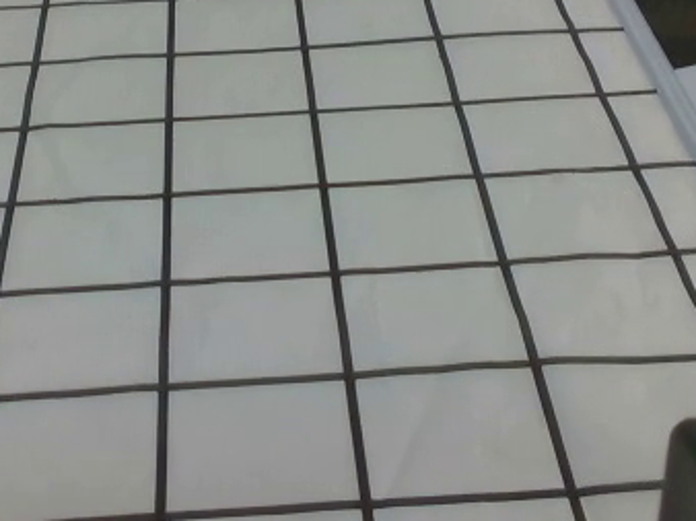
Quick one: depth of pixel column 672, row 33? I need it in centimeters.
40.7cm
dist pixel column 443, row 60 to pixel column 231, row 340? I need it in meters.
0.130m
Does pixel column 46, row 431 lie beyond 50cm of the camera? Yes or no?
no
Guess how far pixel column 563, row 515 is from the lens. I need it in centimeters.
28.3cm
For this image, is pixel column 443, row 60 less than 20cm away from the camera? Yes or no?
no
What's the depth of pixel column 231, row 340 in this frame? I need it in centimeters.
31.2cm
